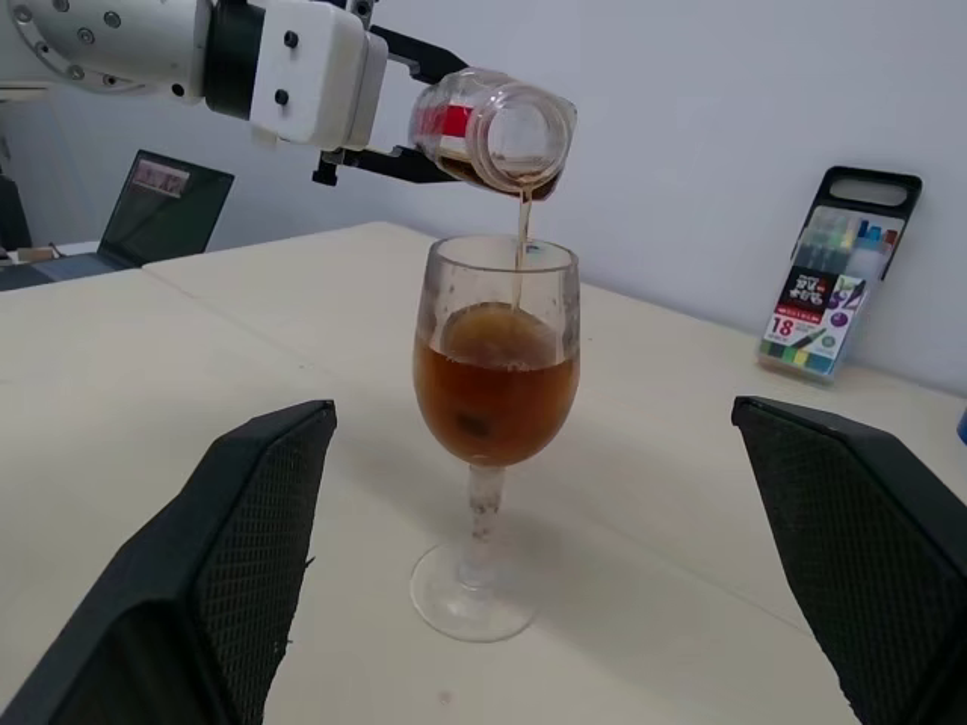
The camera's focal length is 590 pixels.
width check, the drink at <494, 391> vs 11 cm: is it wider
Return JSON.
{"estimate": false}
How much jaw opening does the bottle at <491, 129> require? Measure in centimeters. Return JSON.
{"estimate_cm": 4.1}
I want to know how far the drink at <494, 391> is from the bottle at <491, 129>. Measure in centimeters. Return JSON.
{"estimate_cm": 9.8}
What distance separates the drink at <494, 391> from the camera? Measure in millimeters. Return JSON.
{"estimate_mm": 221}
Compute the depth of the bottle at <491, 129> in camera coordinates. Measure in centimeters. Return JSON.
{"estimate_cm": 21.9}
